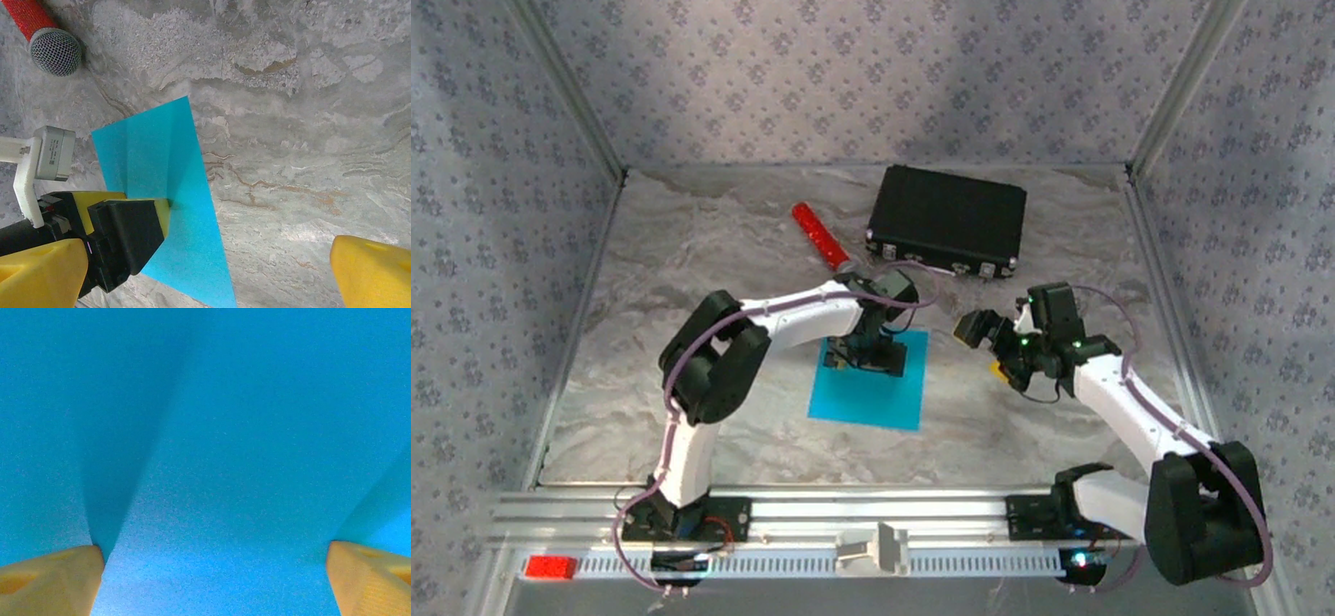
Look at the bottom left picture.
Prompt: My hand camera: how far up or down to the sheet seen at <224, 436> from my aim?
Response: Offset is 4.7 centimetres up.

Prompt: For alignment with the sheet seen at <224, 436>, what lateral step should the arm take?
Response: 0.3 centimetres right.

